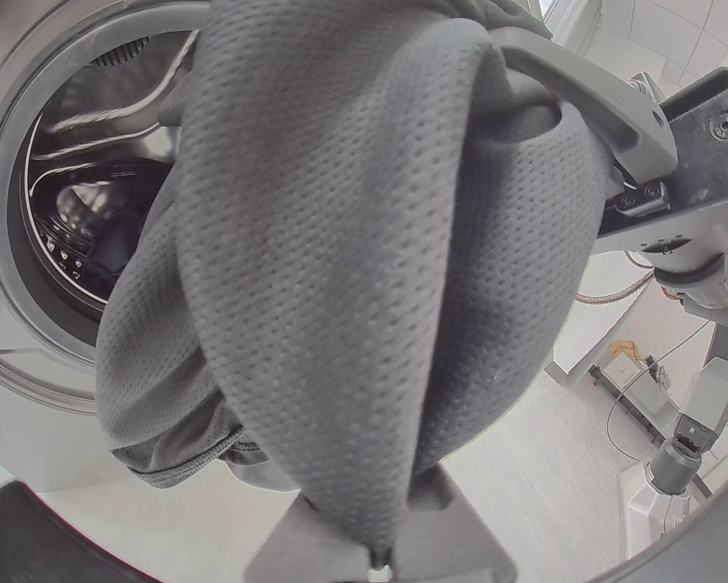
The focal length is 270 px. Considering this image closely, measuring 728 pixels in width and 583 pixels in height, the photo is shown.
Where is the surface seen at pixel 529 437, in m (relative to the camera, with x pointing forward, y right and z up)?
(0.903, 0.671, -0.613)

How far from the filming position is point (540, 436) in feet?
3.078

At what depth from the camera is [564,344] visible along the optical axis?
1489 mm

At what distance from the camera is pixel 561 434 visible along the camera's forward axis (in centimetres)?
100.9

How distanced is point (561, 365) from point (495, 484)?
1.174m

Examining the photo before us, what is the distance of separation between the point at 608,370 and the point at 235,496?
252.2 cm

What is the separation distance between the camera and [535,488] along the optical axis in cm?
68.6

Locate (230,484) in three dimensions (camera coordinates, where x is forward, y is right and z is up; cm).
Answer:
(40.2, -24.8, -36.2)

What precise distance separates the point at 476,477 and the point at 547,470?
41.7 cm

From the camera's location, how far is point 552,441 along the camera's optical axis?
941 millimetres

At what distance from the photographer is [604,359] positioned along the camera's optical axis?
1.639m

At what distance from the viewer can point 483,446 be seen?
77.5cm

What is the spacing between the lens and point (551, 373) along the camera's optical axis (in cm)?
147.7

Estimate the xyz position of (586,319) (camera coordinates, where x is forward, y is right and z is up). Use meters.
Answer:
(1.428, 1.474, -0.210)

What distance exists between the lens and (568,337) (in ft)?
4.932

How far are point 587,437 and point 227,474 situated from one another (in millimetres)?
1661
